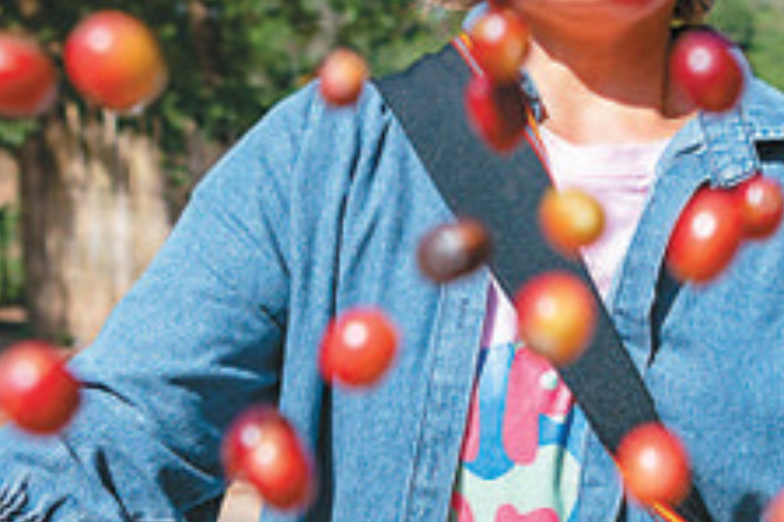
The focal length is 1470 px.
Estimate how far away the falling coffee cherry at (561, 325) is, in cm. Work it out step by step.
Endpoints: (556, 273), (556, 365)
True span ≈ 1.9 cm
Span in the image = 365 - 273 = 92 px
Depth = focal length × true span / span in the image = 1470 × 1.9 / 92 = 30.4 cm
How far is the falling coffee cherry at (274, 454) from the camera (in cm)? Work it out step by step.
Endpoints: (269, 408), (269, 508)
True span ≈ 2.0 cm
Span in the image = 508 - 408 = 100 px
Depth = focal length × true span / span in the image = 1470 × 2.0 / 100 = 29.4 cm
